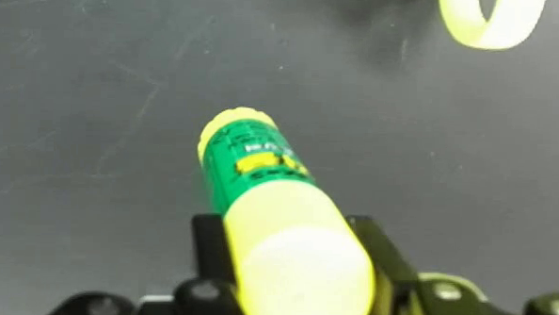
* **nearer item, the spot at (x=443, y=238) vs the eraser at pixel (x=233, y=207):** Not in frame.
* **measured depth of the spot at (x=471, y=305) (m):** 0.130
